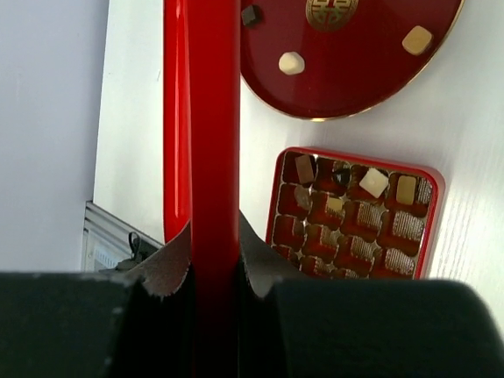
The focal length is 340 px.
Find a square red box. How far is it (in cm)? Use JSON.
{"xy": [436, 194], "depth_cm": 33.6}
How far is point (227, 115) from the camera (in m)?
0.08
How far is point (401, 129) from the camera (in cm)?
39.8
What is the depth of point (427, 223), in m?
0.34
